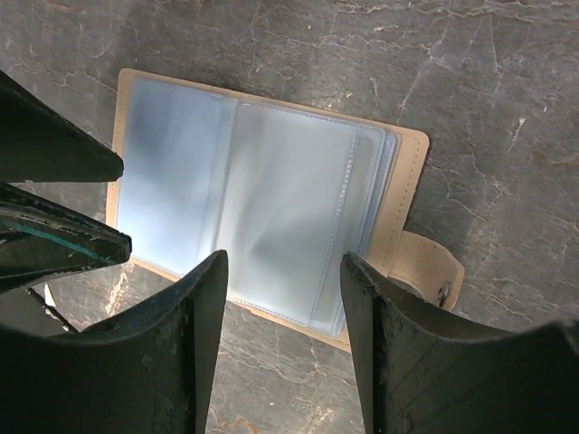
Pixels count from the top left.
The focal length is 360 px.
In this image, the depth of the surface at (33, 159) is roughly 15.1 cm.
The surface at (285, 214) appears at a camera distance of 16.2 cm.
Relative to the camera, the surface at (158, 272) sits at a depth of 20.3 cm.
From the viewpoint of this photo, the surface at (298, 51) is 15.5 cm away.
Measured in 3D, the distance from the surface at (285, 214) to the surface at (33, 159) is 11.1 cm.
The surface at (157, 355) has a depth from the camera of 6.9 cm.
